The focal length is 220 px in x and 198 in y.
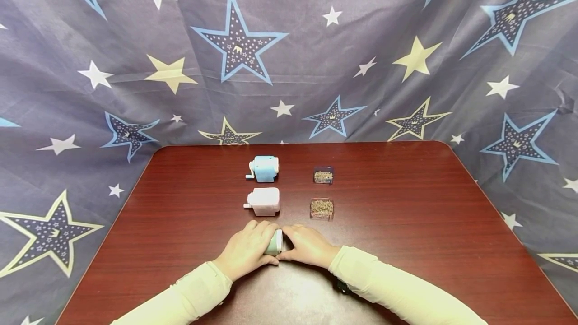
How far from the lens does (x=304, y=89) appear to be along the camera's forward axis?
54.5cm

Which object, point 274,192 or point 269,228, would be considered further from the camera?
point 274,192

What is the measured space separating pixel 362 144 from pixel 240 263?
0.584 meters

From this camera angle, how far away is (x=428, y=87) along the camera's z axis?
0.583 metres

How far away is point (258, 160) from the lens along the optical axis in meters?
0.601

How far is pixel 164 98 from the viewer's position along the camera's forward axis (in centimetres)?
59.5

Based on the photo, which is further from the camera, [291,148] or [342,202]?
[291,148]

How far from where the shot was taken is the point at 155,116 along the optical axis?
633 millimetres

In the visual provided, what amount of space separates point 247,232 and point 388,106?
0.526 metres

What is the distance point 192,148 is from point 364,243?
64.0cm

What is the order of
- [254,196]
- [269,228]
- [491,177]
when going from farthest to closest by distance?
[491,177]
[254,196]
[269,228]

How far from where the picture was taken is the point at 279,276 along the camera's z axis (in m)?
0.479

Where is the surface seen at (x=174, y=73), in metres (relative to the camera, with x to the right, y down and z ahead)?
(-0.294, -0.239, 0.529)

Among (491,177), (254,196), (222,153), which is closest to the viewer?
(254,196)

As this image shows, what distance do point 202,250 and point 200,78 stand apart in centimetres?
46.9

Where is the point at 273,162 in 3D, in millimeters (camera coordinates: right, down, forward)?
(-62, -1, 603)

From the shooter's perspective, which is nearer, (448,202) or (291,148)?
(448,202)

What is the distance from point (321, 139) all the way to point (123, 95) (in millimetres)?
574

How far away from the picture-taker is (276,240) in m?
0.455

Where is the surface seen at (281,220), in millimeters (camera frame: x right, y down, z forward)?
(-37, 169, 573)

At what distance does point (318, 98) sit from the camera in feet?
1.921

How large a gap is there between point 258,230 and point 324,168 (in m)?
0.311

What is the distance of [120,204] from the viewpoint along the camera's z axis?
60.7 cm
